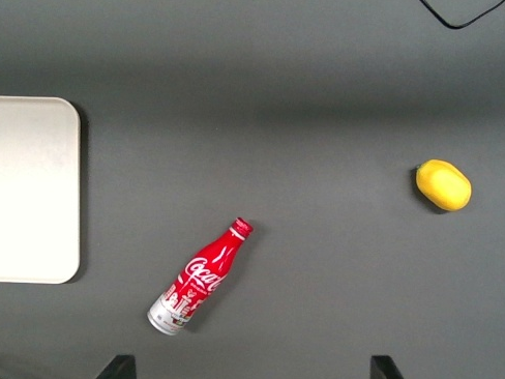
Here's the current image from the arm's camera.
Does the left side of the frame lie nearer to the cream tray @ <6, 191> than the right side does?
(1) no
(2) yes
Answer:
2
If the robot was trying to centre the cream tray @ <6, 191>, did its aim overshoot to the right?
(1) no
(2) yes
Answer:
2
